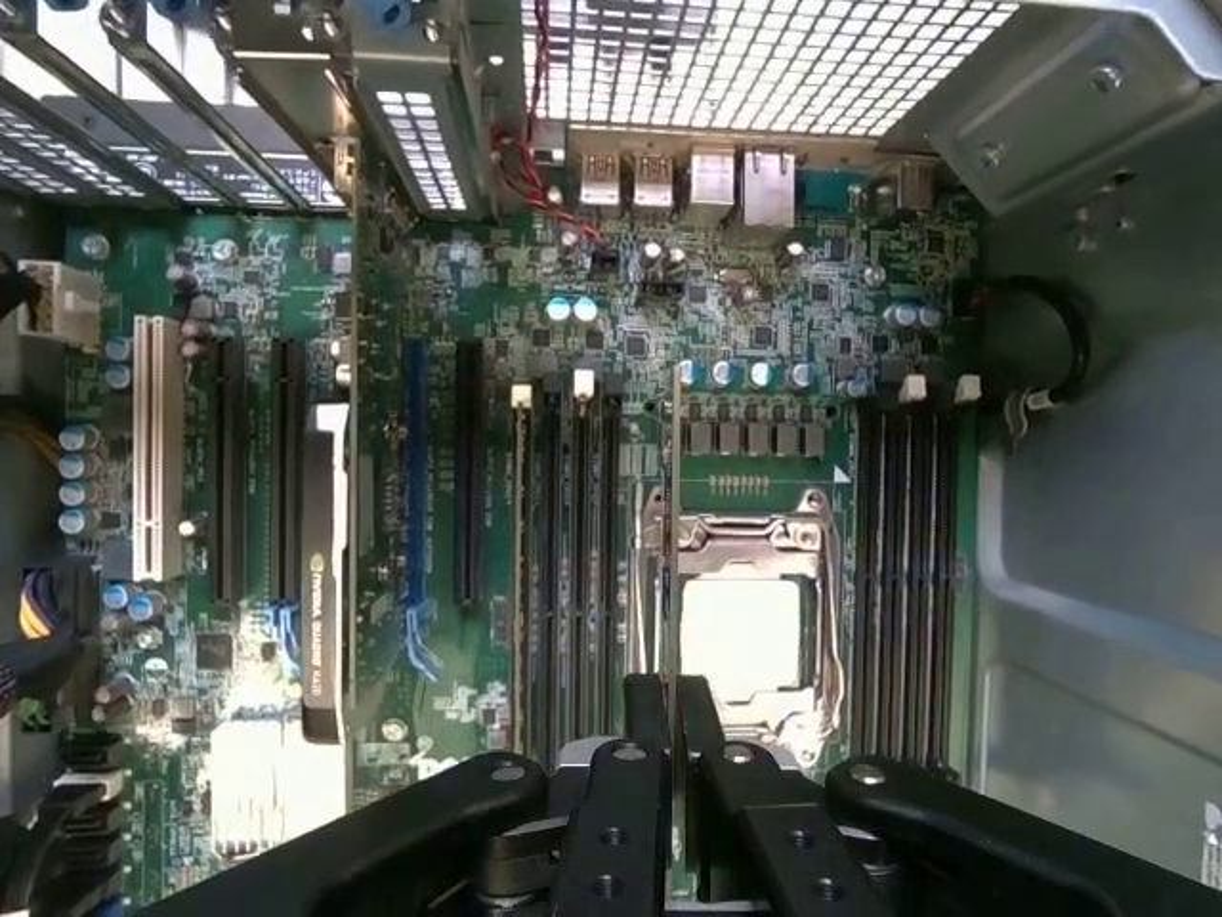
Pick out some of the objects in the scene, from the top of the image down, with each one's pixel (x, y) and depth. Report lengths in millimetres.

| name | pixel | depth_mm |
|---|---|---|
| red wire | [526, 182] | 248 |
| black cable | [1066, 304] | 229 |
| black memory slot | [289, 358] | 247 |
| black memory slot | [611, 400] | 254 |
| white expansion slot | [157, 421] | 239 |
| black memory slot | [228, 440] | 245 |
| black memory slot | [468, 447] | 260 |
| black memory slot | [522, 467] | 260 |
| black memory slot | [946, 476] | 275 |
| green motherboard | [445, 486] | 262 |
| black memory slot | [921, 522] | 274 |
| blue expansion slot | [419, 612] | 254 |
| black memory slot | [581, 654] | 265 |
| black memory slot | [863, 682] | 274 |
| black memory slot | [548, 707] | 263 |
| black cable | [62, 805] | 235 |

